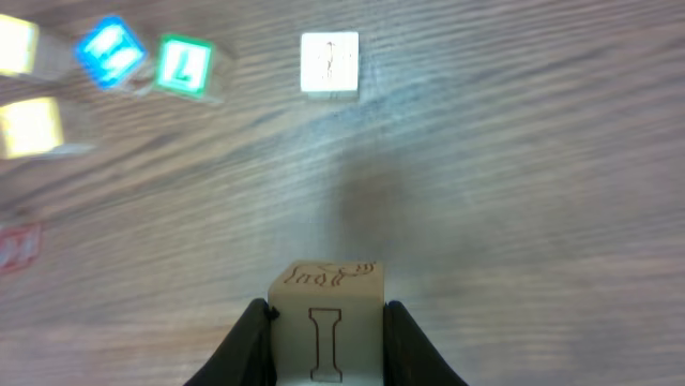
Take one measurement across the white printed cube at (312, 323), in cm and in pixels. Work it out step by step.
Actual size ≈ 2.6 cm
Endpoints: (272, 323), (382, 323)
Size in pixels = 382 - 272 = 110 px
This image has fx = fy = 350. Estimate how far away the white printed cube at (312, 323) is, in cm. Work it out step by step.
Depth = focal length · actual size / size in pixels = 350 · 2.6 / 110 = 8.3 cm
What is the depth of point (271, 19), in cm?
21.7
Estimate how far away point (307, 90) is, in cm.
19.1
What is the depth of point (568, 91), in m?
0.20
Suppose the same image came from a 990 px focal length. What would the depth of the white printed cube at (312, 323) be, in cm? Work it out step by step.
Depth = focal length · actual size / size in pixels = 990 · 2.6 / 110 = 23.4 cm
